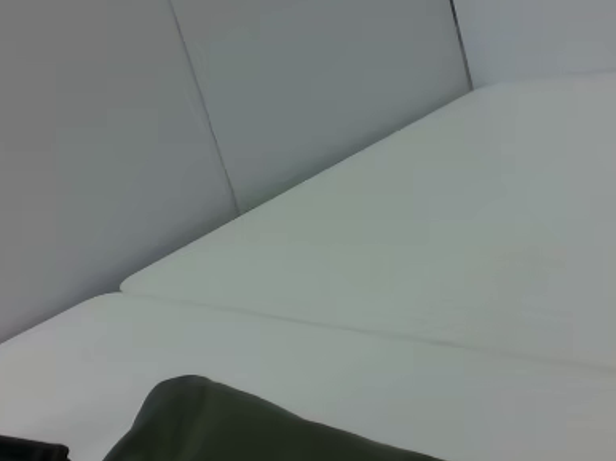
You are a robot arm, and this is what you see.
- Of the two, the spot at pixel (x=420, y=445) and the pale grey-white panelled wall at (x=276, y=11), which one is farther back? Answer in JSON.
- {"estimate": "pale grey-white panelled wall at (x=276, y=11)"}
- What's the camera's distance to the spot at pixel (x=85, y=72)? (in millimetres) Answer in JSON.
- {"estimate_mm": 920}
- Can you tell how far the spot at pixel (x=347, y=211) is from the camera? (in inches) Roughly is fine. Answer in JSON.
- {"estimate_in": 37}
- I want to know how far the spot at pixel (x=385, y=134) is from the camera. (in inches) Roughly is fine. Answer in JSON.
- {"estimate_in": 47}
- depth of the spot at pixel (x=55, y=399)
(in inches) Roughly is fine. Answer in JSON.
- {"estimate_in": 28}
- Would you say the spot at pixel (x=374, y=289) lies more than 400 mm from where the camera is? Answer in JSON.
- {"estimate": true}
